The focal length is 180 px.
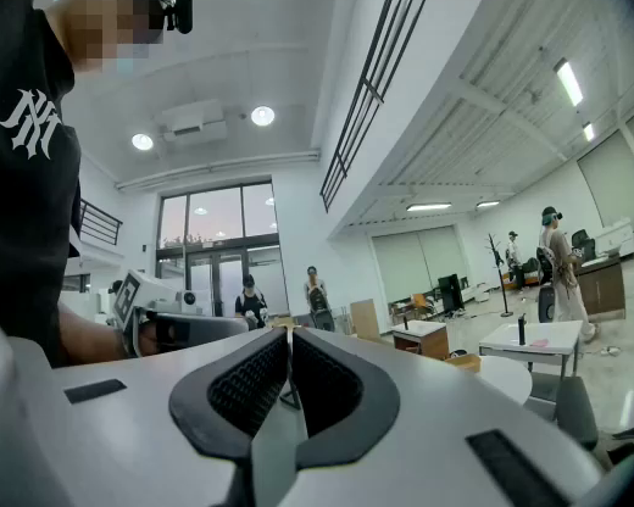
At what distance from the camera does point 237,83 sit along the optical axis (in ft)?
10.11

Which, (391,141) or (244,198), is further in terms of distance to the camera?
(244,198)

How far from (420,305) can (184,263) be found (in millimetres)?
6002

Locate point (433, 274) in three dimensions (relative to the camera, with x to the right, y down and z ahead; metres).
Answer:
(3.496, 0.658, 5.210)

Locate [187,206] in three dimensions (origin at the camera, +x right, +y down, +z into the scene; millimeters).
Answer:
(-3744, -1351, 4459)

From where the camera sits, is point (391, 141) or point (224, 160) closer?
point (391, 141)

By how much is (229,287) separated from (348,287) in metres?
2.92

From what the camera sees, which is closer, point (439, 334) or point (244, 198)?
point (439, 334)

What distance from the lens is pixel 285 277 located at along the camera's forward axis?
4277mm

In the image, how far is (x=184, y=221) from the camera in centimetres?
436.5

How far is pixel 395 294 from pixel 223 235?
4.84m

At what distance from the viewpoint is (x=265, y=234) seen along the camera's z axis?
4.66m

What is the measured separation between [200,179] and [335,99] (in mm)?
4032

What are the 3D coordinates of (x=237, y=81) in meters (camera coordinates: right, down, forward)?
(-1.725, -4.028, 3.023)

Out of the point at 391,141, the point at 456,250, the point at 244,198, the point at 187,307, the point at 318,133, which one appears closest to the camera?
the point at 187,307

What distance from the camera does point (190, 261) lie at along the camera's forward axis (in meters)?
4.18

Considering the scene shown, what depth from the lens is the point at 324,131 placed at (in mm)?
4084

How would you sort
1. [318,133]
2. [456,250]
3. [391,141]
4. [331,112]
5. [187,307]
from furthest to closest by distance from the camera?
[456,250], [318,133], [331,112], [391,141], [187,307]

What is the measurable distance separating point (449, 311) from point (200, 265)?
6.79 metres

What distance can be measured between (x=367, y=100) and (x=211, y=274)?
4.82 m

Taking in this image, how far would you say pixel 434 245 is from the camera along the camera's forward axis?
215.29 inches

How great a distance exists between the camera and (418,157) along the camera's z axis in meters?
2.35

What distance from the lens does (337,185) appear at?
380.5 cm
